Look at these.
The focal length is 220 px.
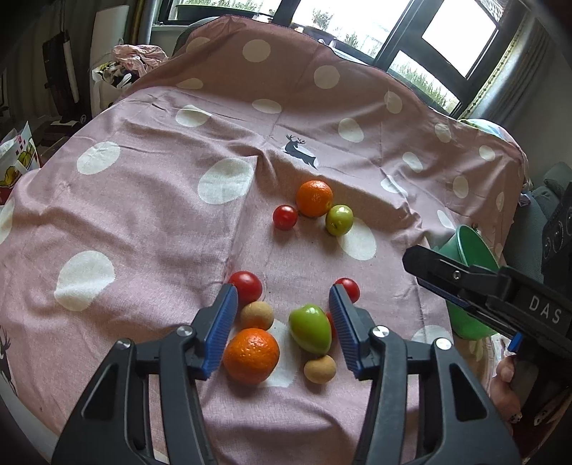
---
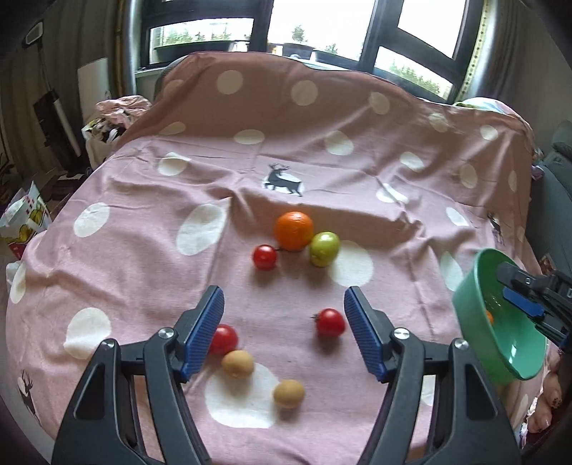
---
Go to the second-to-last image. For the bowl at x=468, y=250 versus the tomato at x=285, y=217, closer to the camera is the tomato.
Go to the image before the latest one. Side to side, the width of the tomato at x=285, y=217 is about 27 millimeters.
